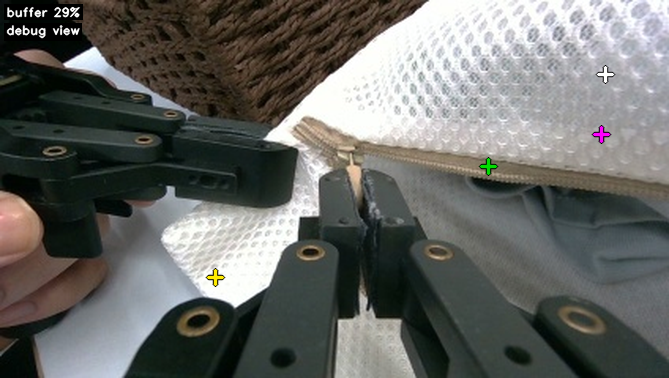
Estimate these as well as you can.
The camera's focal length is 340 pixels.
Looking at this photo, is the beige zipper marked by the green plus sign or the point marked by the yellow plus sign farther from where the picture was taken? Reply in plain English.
The point marked by the yellow plus sign is the farther one.
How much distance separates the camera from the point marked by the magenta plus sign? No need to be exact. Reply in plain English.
Depth: 0.07 m.
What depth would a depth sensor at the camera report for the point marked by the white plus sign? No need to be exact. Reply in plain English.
It's roughly 0.07 m from the lens.
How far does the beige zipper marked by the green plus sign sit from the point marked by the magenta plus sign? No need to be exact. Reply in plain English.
That's roughly 0.02 m.
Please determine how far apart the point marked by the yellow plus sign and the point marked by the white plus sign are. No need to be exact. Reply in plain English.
0.12 m
